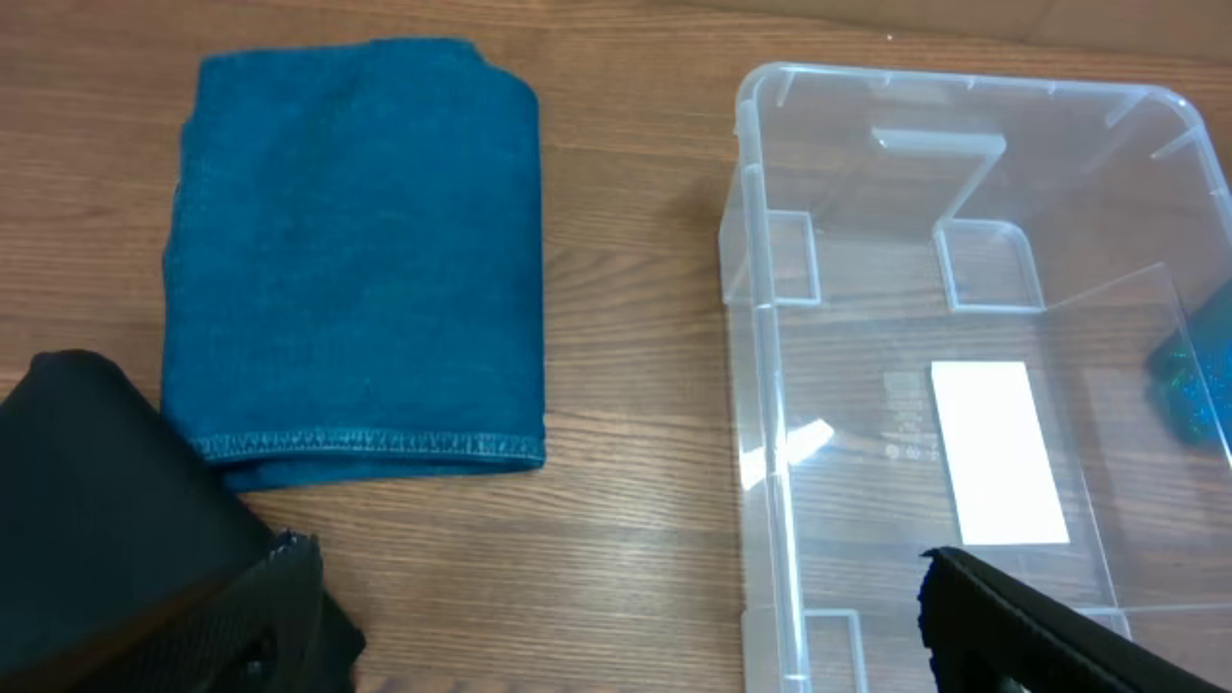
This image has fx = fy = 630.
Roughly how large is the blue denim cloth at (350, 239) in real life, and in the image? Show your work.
Real size ≈ 28.0 cm
Edge pixels: (346, 46), (355, 477)
Apparent size = √((355 − 346)² + (477 − 46)²) = 431 px
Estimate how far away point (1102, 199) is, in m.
0.415
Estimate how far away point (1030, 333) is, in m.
0.455
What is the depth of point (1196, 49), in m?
0.565
